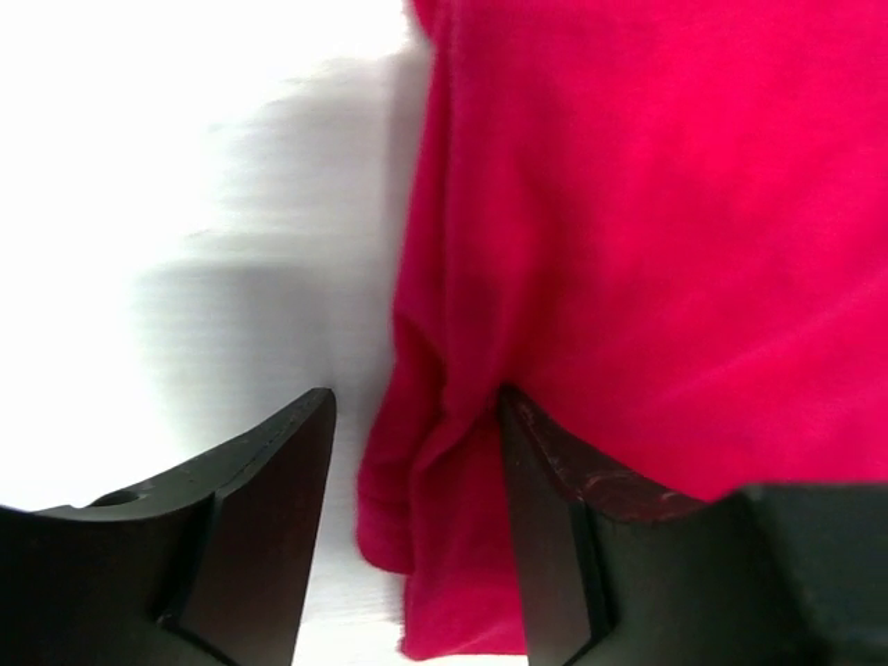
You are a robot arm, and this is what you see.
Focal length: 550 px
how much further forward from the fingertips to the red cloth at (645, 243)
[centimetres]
The red cloth at (645, 243): 2 centimetres.
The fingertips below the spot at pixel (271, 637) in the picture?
No.
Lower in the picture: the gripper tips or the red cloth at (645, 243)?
In the picture, the gripper tips appear lower than the red cloth at (645, 243).
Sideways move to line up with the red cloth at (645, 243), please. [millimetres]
Close to 56 millimetres to the right.
